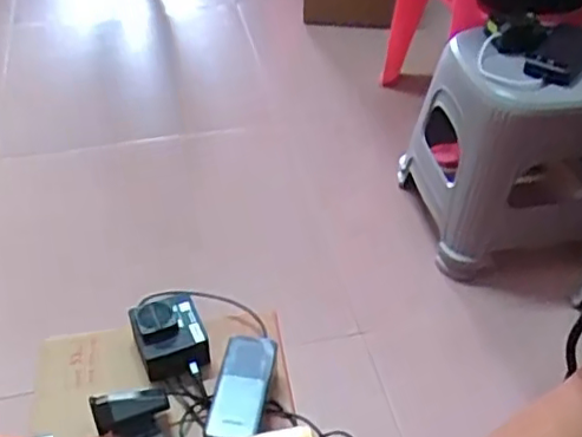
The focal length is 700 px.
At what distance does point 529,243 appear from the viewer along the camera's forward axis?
1.206m

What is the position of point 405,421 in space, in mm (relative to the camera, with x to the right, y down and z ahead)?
(174, 308, 1057)

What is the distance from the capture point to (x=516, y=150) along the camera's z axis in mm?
1095

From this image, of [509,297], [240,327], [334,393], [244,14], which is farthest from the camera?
[244,14]

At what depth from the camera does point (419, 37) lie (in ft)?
5.839

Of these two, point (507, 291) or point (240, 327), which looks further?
point (507, 291)

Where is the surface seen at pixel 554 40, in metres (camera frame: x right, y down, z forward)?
(0.432, -0.292, 1.150)

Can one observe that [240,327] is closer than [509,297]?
Yes

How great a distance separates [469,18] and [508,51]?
17.6 cm

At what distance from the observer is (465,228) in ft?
3.773

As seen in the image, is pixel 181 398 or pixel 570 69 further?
pixel 570 69

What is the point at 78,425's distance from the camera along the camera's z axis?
78.7 cm

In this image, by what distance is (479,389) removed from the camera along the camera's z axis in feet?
3.556

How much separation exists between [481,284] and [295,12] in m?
1.469

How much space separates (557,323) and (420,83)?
2.865ft

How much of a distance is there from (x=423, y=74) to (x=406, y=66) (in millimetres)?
100

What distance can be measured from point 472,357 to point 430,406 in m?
0.107

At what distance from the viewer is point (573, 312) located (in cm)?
115.3

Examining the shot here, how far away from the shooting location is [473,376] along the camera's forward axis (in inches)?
42.96

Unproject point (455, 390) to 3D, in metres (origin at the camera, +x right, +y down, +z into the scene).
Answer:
(0.254, 0.266, 1.076)

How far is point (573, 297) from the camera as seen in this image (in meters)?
1.166

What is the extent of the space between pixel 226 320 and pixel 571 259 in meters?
0.707

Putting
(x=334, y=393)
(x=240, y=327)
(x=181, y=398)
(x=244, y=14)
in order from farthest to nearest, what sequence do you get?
(x=244, y=14) > (x=334, y=393) > (x=240, y=327) > (x=181, y=398)
